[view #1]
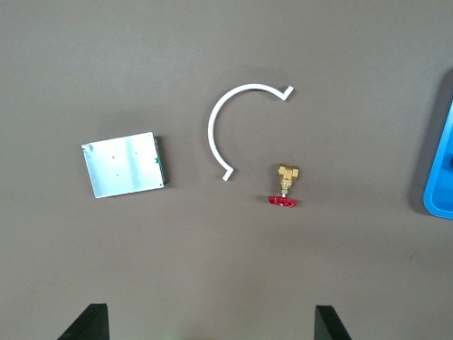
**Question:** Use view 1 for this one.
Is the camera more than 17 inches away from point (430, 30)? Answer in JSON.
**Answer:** {"result": true}

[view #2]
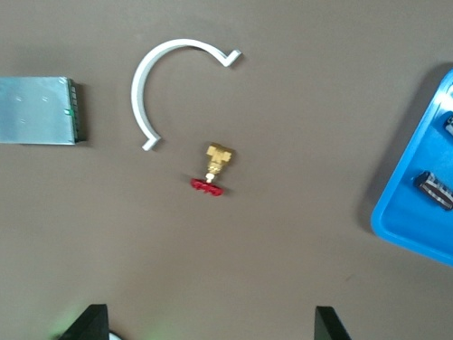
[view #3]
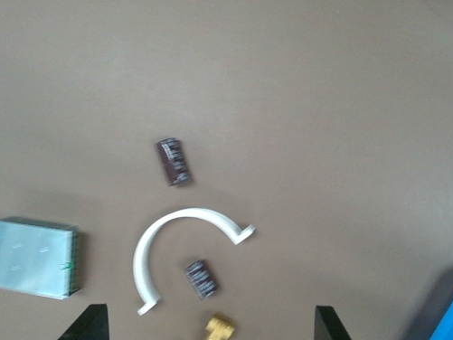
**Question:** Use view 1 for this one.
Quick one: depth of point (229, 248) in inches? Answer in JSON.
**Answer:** {"result_in": 26.4}

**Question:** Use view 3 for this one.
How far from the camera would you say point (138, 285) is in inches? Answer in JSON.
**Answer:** {"result_in": 20.0}

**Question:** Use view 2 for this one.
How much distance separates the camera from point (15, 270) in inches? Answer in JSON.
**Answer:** {"result_in": 25.6}

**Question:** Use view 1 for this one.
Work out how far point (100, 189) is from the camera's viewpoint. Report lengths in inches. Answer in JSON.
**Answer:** {"result_in": 24.8}

